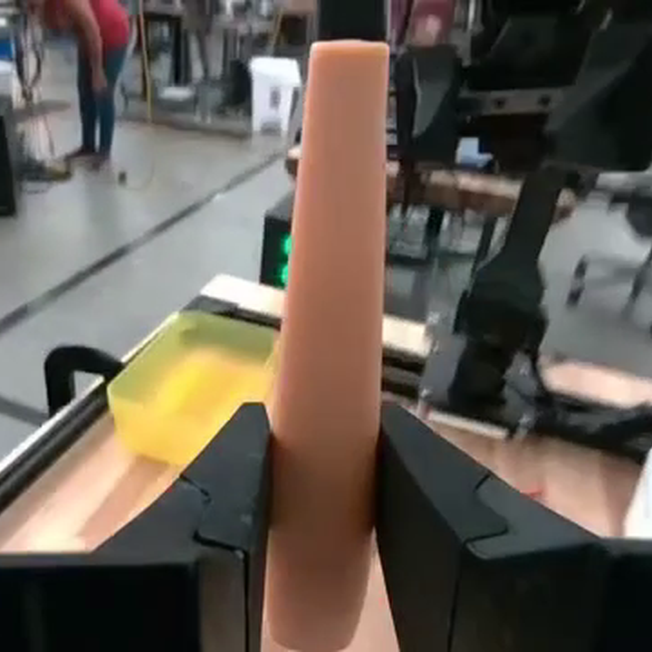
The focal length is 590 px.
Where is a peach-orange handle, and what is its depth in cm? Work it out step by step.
Location: (325, 272)
Opposite edges: (280, 343), (381, 348)
Size in the image = sqrt((381 - 280)^2 + (348 - 343)^2) = 101 px
Physical size ≈ 1.6 cm
Depth = focal length * physical size / size in the image = 590 * 1.6 / 101 = 9.3 cm
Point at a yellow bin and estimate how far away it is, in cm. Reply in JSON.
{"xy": [192, 384], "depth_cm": 67.9}
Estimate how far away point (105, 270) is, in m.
2.862
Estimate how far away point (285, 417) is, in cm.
9.4
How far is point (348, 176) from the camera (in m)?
0.096
